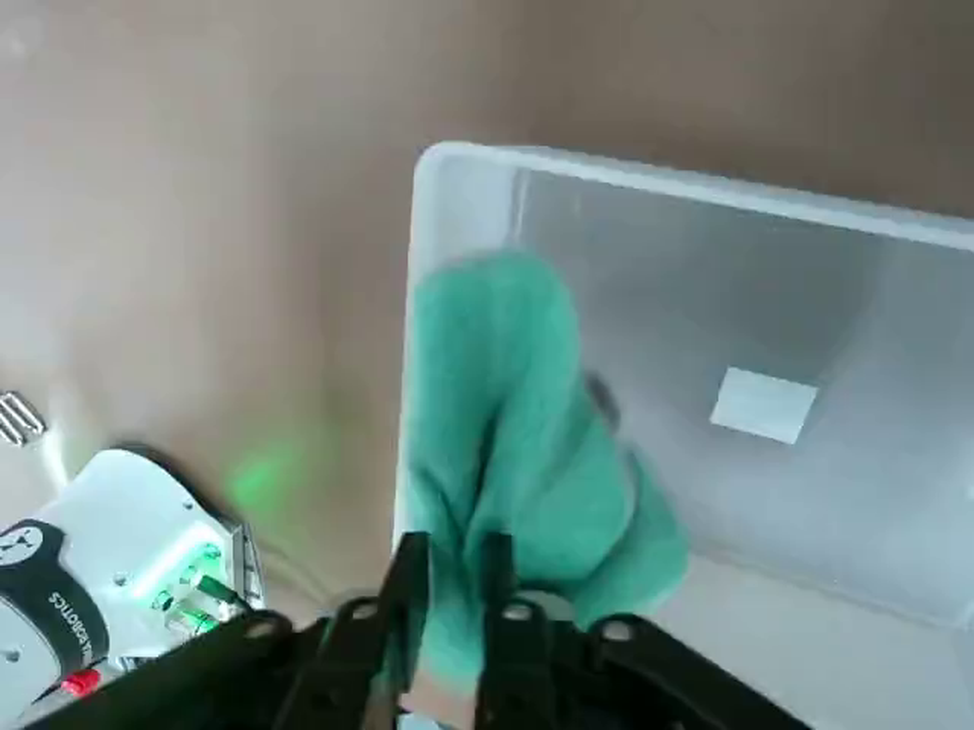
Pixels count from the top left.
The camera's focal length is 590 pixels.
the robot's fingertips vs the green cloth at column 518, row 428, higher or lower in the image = lower
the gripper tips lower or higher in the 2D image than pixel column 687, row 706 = higher
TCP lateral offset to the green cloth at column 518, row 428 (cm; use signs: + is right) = +1.6
